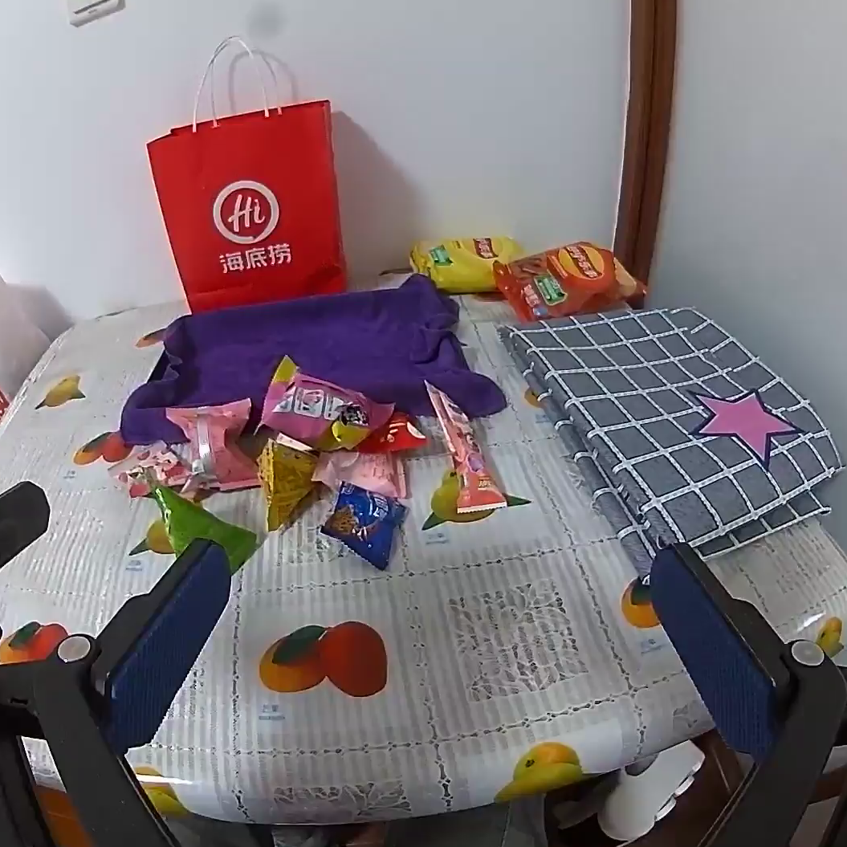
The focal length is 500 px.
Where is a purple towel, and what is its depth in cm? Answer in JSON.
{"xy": [375, 343], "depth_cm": 57.3}
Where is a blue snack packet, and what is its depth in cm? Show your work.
Pixel: (366, 520)
Opposite edges: (334, 509), (393, 536)
Span in pixels = sqrt((393 - 334)^2 + (536 - 509)^2) = 65 px
Real span ≈ 4.7 cm
Distance = focal length * real span / span in pixels = 500 * 4.7 / 65 = 36.2 cm
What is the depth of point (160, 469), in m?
0.39
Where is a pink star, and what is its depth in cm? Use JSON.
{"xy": [741, 418], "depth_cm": 41.1}
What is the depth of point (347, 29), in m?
0.52
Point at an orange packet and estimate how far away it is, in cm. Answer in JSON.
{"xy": [478, 491], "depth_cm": 38.3}
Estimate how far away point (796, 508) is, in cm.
34.5
